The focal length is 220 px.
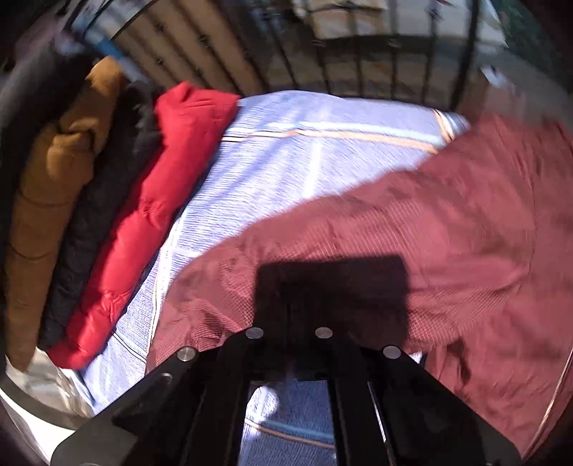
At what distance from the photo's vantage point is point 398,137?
203mm

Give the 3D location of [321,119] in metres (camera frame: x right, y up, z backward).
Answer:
(0.042, 0.137, -0.239)

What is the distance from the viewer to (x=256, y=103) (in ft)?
0.897

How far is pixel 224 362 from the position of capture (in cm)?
6.7

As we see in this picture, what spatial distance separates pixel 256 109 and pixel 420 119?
0.215m

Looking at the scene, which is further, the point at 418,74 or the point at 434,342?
the point at 418,74

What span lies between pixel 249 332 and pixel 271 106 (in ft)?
0.914

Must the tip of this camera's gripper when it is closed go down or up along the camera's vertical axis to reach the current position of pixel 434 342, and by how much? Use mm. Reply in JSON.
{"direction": "down", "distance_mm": 30}

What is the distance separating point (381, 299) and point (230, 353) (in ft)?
0.289

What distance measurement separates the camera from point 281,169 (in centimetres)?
23.2

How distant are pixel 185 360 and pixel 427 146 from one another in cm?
26.7

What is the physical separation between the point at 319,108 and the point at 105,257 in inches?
12.98

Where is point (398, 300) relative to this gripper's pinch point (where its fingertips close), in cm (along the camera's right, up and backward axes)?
(6.6, -0.5, 1.8)

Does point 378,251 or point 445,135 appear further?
point 445,135

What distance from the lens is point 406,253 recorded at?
0.118m

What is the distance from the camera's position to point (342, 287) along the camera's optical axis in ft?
0.405

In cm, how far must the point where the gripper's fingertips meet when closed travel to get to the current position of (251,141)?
19.9

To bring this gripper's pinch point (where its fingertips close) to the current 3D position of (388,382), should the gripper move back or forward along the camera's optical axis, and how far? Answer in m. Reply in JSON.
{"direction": "back", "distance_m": 0.075}

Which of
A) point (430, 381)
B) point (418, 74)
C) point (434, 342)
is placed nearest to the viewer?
point (430, 381)

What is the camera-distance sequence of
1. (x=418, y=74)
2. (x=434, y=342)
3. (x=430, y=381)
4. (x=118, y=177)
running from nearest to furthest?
(x=430, y=381), (x=434, y=342), (x=118, y=177), (x=418, y=74)

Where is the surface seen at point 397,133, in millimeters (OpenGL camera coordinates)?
(123, 111, -205)

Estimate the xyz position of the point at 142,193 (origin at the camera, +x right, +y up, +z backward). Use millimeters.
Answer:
(-163, 45, -209)

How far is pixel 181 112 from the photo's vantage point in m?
0.207

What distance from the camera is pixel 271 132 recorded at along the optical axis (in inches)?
9.87

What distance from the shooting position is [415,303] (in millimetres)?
109

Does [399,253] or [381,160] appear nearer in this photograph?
[399,253]

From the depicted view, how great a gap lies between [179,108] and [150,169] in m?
0.078
